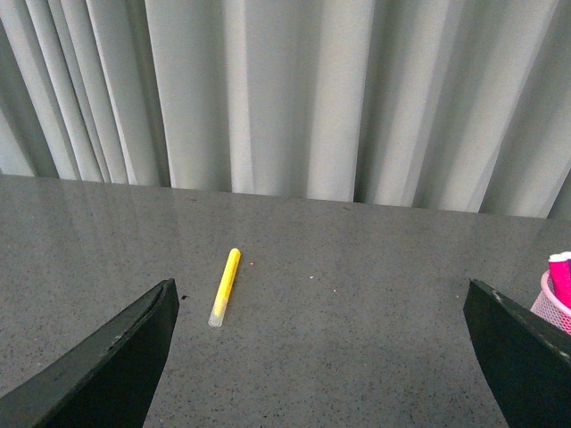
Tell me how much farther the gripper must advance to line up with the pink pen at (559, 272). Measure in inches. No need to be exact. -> 8 inches.
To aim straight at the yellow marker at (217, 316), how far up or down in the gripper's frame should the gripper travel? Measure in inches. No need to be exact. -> Down 9 inches.
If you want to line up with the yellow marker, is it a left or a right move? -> Left.
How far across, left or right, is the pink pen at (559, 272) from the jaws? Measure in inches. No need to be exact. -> Right 10 inches.
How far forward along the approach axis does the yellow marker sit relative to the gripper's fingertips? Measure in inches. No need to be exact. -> 9 inches.
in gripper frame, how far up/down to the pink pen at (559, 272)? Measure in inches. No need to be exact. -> Down 6 inches.
